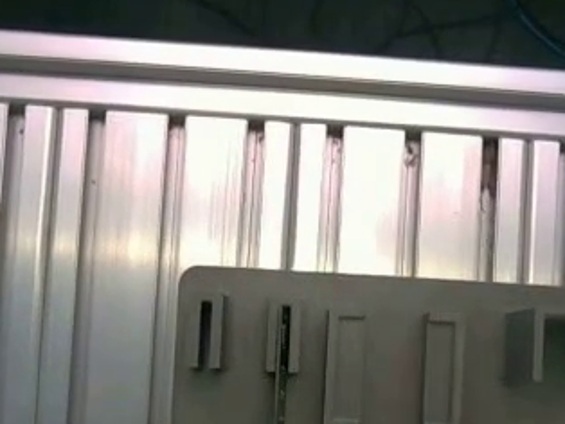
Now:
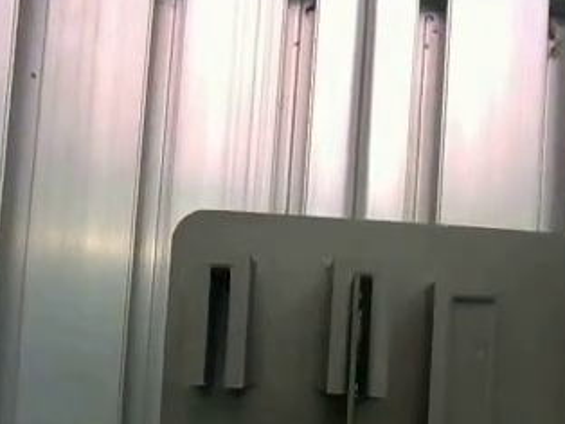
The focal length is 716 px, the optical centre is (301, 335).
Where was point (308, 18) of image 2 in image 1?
[260, 145]
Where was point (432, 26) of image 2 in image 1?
[336, 148]
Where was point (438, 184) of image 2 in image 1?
[336, 246]
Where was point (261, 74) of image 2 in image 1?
[231, 181]
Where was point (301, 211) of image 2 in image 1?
[254, 263]
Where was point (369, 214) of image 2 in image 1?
[295, 265]
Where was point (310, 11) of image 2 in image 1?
[261, 141]
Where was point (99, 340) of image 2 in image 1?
[136, 341]
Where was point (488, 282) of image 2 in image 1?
[362, 306]
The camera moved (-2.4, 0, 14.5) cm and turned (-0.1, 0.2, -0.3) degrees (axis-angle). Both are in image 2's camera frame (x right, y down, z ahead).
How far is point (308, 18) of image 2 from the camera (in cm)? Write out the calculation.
In image 1: (260, 145)
Lens distortion: small
Without the rotation = (260, 145) rotated by (0.1, -0.2, 0.3) degrees = (258, 143)
Shift in y = 143 - 18 = 125 px
Pixels from centre = 143 - 335 = -192 px
Depth = (focal length · move down - pixels from centre · move ahead) / shift = (716 · 0 - (-192) · 14.5) / 125 = (0 - (-2784)) / 125 = 2784 / 125 = 22.3 cm
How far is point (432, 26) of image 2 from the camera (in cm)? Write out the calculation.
In image 1: (336, 148)
Lens distortion: small
Without the rotation = (336, 148) rotated by (0.1, -0.2, 0.3) degrees = (334, 147)
Shift in y = 147 - 26 = 121 px
Pixels from centre = 147 - 335 = -188 px
Depth = (focal length · move down - pixels from centre · move ahead) / shift = (716 · 0 - (-188) · 14.5) / 121 = (0 - (-2726)) / 121 = 2726 / 121 = 22.5 cm
